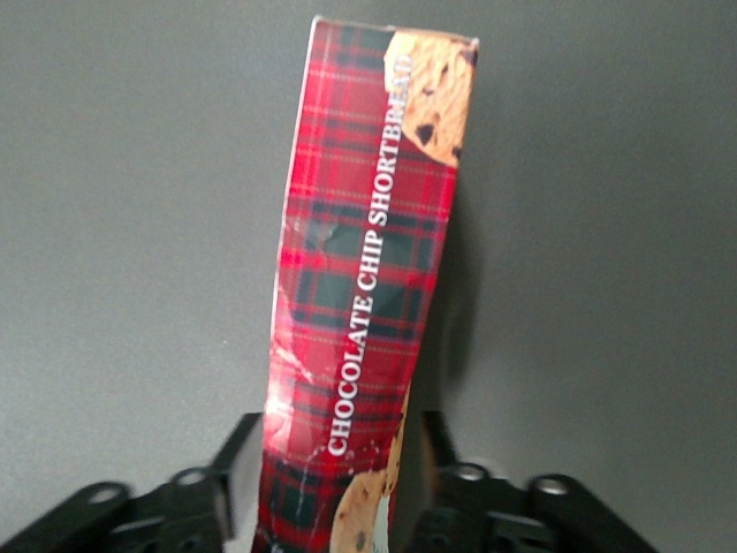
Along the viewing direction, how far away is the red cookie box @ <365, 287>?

~11.8 centimeters

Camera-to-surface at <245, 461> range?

~13.5 centimeters

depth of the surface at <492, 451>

~18.8 centimeters

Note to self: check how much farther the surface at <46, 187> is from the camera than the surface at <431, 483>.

~6.5 centimeters

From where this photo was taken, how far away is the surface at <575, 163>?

~18.5 centimeters

